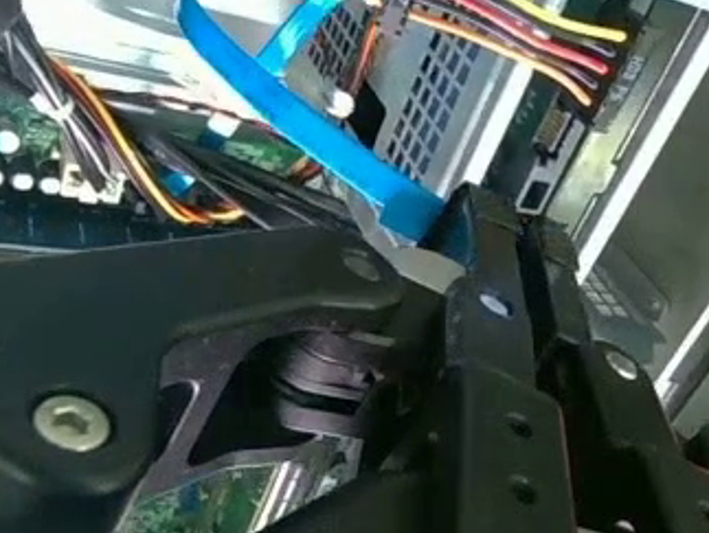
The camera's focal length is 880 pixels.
Checking: how far is the point at (x=242, y=139) from my camera right now? In centimeters, please. Number only.
28.3

Checking: how far is the point at (x=661, y=347) from my camera right now? In centimeters, please. Number only.
24.8

quick check: the point at (x=55, y=194) or the point at (x=534, y=75) closer to cam?
point at (x=534, y=75)

Tell me how far into the scene the point at (x=407, y=207) sits, measured from the camera. In centimeters, please. Number only.
15.6

What's the z-distance of the point at (x=444, y=150) from the camera? In centimeters, please. Number only.
21.7

